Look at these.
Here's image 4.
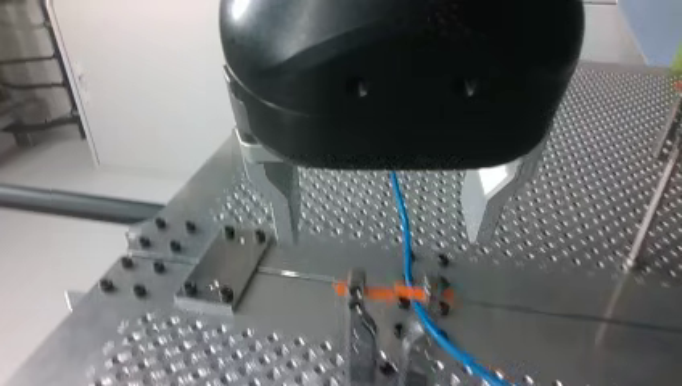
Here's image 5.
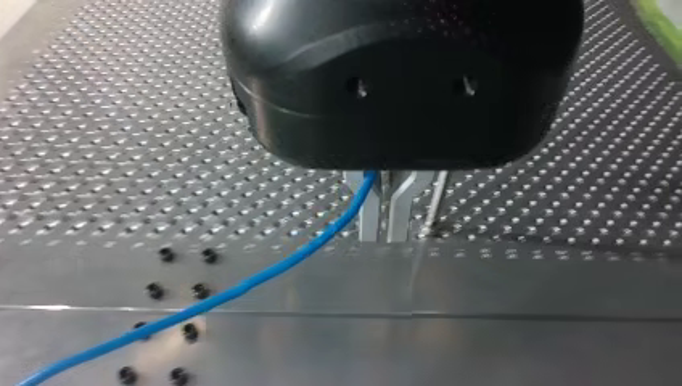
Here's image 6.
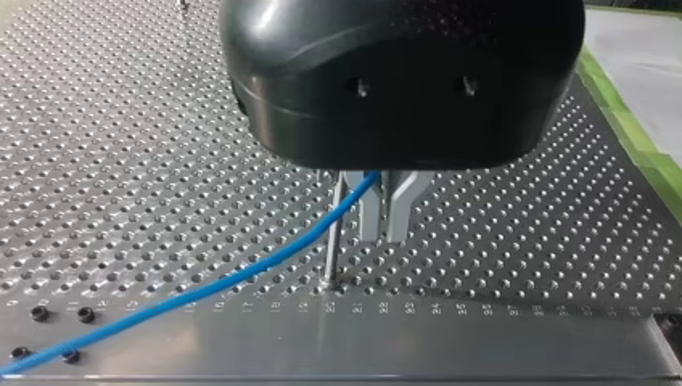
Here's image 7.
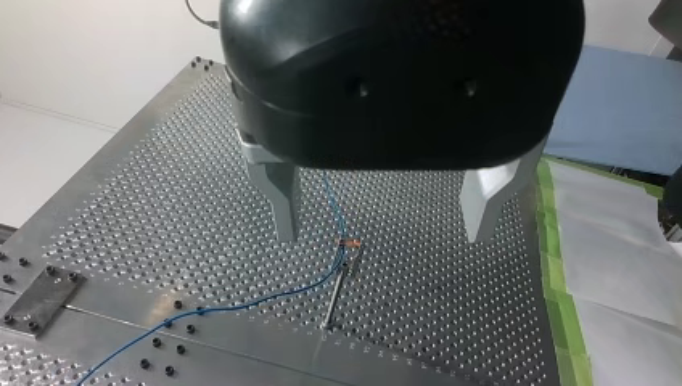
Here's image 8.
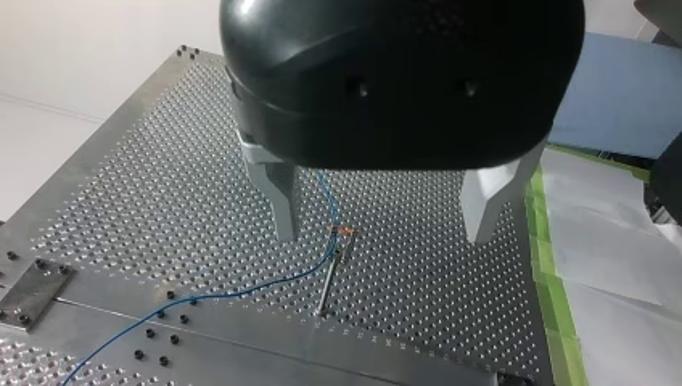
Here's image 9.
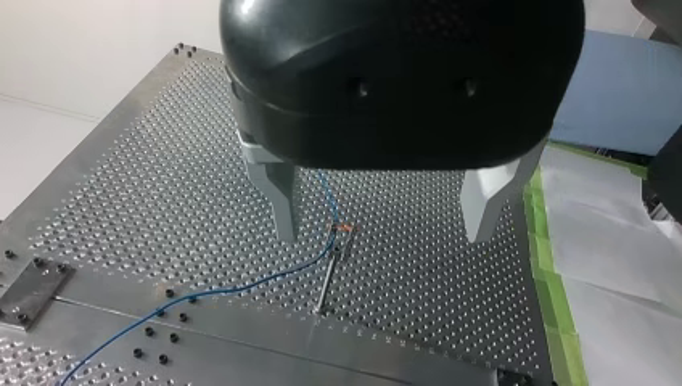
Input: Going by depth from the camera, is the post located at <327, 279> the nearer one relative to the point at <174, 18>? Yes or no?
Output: yes
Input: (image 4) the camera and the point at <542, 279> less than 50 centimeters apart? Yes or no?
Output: yes
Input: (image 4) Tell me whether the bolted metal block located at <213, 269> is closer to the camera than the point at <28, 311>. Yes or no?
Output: yes
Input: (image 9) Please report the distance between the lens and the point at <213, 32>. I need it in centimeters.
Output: 162.1 centimeters
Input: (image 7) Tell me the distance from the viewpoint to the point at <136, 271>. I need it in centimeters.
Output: 67.5 centimeters
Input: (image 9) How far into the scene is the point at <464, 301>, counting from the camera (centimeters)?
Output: 73.9 centimeters
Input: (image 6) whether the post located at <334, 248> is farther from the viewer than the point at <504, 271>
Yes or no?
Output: no
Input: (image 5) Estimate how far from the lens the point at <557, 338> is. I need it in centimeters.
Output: 32.8 centimeters
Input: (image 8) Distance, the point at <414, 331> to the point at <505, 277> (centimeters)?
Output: 21.0 centimeters
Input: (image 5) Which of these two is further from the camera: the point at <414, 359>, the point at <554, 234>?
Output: the point at <554, 234>
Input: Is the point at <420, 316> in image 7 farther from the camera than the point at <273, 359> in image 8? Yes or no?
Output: yes
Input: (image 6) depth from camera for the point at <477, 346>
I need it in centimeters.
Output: 34.9 centimeters
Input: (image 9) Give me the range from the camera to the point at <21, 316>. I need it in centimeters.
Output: 57.4 centimeters
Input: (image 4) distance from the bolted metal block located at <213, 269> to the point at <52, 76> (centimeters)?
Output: 203.6 centimeters
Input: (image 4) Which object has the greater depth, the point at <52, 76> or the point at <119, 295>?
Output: the point at <52, 76>
